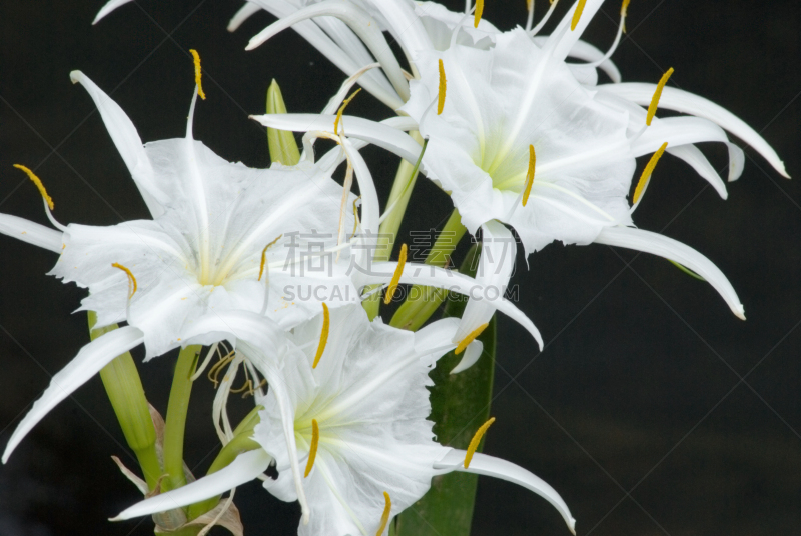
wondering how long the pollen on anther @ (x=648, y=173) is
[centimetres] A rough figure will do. 2 centimetres
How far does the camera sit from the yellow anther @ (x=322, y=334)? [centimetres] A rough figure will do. 32 centimetres
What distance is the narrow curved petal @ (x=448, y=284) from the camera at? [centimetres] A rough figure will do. 34 centimetres
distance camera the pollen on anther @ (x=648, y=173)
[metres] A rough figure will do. 0.35 metres
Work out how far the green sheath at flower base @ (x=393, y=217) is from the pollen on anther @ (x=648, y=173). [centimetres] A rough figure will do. 9 centimetres
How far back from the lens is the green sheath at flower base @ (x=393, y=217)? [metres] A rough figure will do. 0.39 metres
